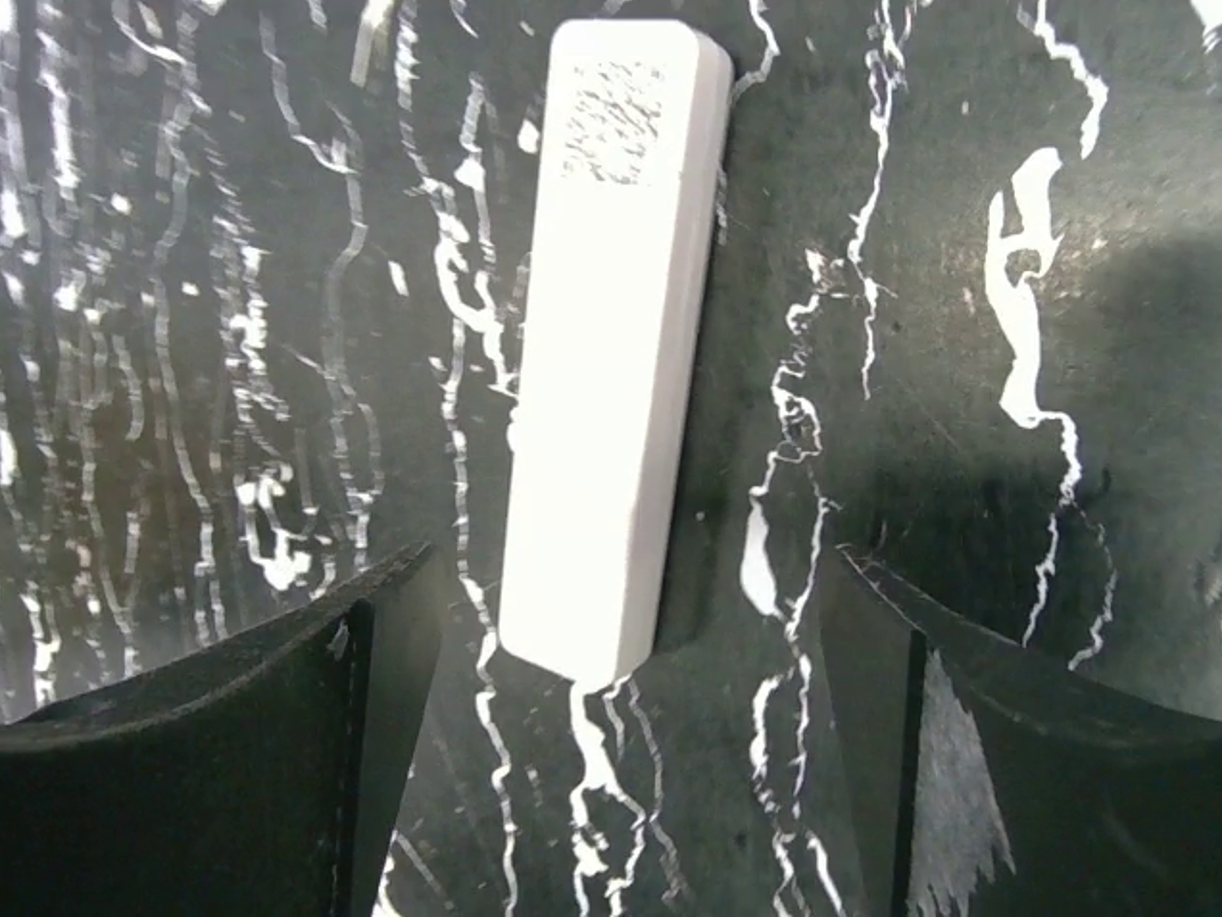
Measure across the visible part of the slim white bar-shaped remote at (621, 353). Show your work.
Actual size ≈ 3.9 cm
Endpoints: (525, 343), (693, 361)
Size in the image = √((693 − 525)² + (361 − 343)²) = 169 px
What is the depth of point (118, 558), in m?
0.341
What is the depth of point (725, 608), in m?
0.205
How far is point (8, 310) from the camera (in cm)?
35.4
